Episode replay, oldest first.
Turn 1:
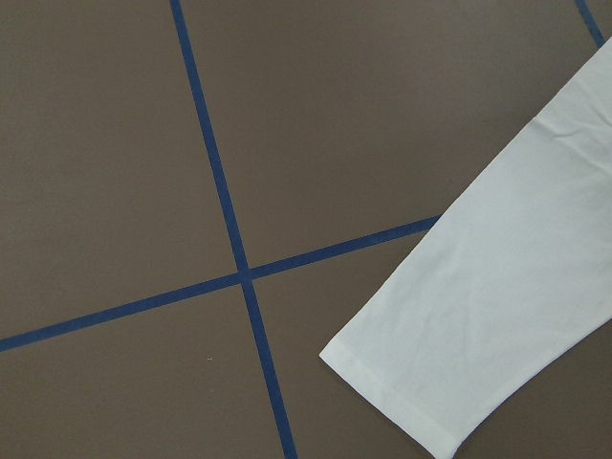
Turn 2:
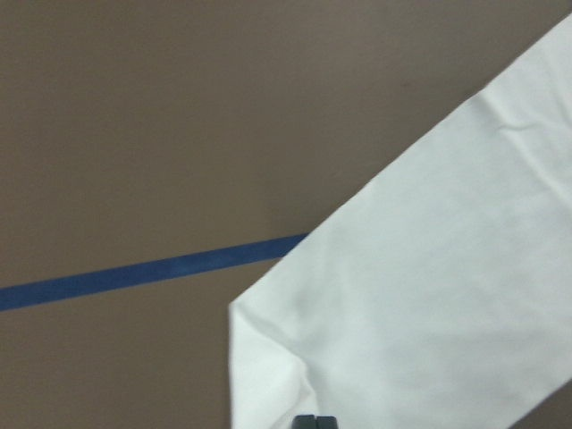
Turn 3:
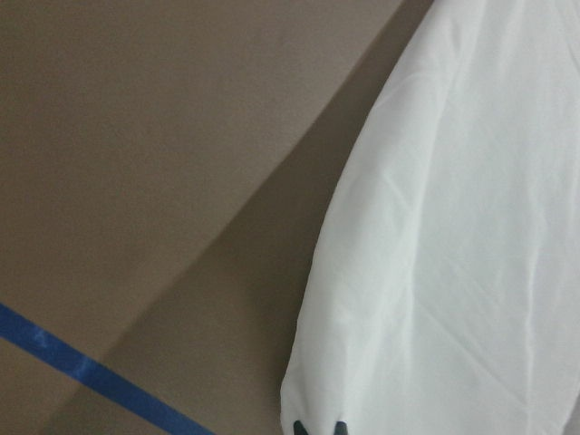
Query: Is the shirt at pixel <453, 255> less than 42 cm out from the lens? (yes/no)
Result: yes
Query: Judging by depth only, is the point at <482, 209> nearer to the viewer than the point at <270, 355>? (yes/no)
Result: no
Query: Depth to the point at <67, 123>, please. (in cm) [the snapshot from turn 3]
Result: 16.0 cm from the camera.
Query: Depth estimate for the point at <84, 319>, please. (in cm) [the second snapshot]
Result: It's about 17.5 cm away.
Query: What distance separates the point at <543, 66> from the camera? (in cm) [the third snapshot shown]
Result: Estimated at 30.8 cm.
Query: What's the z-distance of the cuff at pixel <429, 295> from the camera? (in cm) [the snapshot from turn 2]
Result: Around 20.5 cm.
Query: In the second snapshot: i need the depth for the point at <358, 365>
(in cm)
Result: That's 19.6 cm.
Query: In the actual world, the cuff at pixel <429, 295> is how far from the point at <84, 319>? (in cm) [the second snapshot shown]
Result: I get 15.9 cm.
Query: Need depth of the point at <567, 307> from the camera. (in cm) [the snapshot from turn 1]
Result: Around 38.0 cm.
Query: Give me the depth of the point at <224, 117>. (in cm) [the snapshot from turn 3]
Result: About 19.1 cm from the camera.
